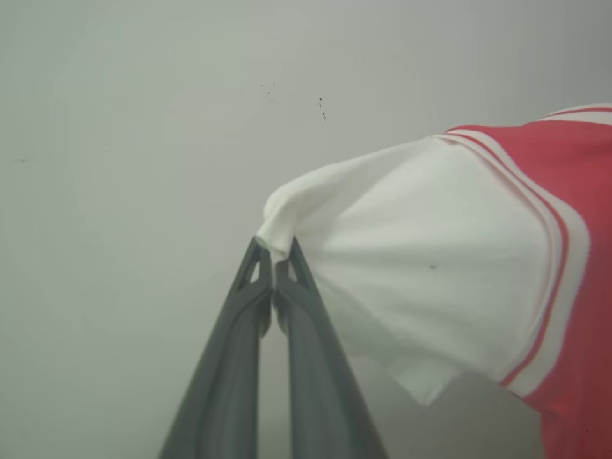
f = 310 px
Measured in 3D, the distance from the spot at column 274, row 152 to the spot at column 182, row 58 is 216 mm.
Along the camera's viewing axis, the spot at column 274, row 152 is 532 mm out.
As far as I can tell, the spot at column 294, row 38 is 511 mm from the camera.
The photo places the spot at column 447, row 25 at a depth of 536 mm.
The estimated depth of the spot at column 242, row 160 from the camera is 528 mm.
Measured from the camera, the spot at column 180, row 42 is 488 mm away.
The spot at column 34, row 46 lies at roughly 424 mm from the camera.
